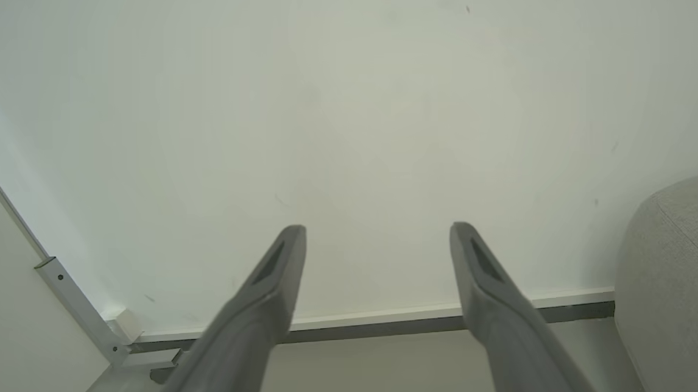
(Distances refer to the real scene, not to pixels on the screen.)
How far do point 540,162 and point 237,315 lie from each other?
0.574m

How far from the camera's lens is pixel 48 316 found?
826 mm

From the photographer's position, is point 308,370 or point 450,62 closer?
point 450,62

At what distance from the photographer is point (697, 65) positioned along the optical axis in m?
0.432

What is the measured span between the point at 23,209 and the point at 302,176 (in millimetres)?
625

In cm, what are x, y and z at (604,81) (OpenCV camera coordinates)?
(36.2, -16.4, 47.5)

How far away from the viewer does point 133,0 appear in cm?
61.6

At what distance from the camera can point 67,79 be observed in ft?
2.367

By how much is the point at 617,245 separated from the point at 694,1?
1.238 feet

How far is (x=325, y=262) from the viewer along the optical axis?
2.472 ft

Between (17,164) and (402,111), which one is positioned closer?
(402,111)

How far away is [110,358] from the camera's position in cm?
91.2

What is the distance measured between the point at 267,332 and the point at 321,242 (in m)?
0.646

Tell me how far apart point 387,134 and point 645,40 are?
386 mm

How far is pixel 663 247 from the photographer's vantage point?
36.4cm

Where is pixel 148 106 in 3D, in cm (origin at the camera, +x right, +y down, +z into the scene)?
(-36.4, -16.4, 69.9)

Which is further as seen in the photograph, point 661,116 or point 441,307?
point 441,307

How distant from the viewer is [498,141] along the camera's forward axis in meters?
0.553

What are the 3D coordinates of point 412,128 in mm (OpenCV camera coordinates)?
(104, -110, 581)

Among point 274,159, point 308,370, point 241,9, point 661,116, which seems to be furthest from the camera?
point 308,370

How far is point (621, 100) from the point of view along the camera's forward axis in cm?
47.7

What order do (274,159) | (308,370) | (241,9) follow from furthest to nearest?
(308,370) → (274,159) → (241,9)

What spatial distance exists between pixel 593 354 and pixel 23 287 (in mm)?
1114
